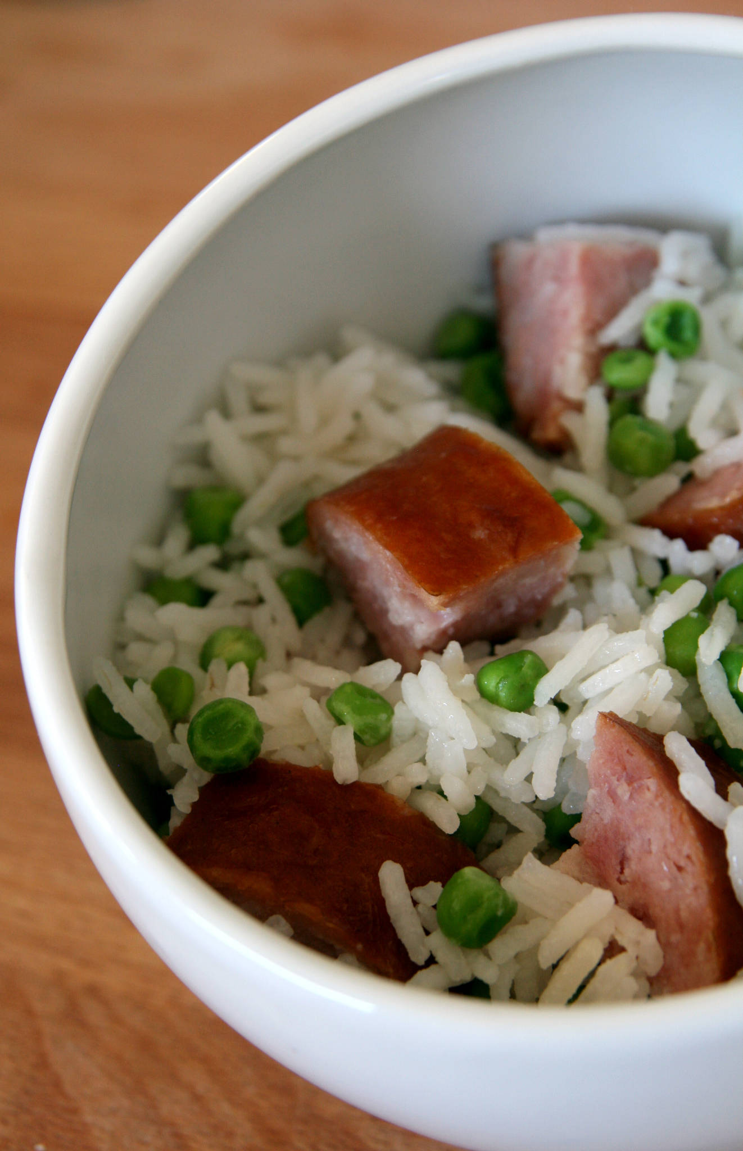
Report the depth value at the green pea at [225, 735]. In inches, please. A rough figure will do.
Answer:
7 in
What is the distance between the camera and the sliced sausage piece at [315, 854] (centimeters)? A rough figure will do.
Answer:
16 cm
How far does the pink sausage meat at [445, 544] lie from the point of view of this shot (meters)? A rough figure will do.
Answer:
0.18 m
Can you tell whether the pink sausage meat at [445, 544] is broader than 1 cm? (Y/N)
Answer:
Y
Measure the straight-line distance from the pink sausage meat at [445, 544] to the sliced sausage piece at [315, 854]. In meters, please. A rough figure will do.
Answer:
0.04 m
